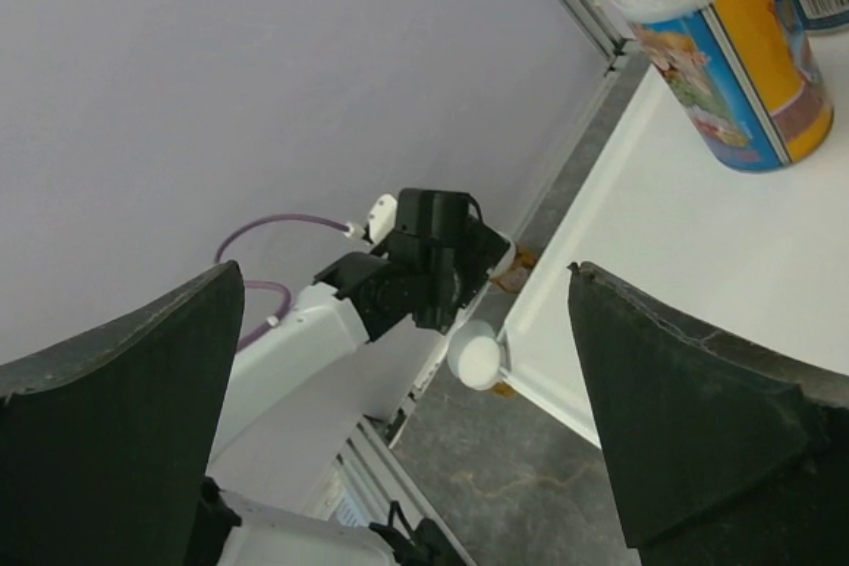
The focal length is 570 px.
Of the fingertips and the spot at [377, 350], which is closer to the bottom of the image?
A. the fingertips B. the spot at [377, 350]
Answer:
B
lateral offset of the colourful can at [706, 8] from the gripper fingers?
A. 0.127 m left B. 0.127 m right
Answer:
B
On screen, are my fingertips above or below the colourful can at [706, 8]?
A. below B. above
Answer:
A
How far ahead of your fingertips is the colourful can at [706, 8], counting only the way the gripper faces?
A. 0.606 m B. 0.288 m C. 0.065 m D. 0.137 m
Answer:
D
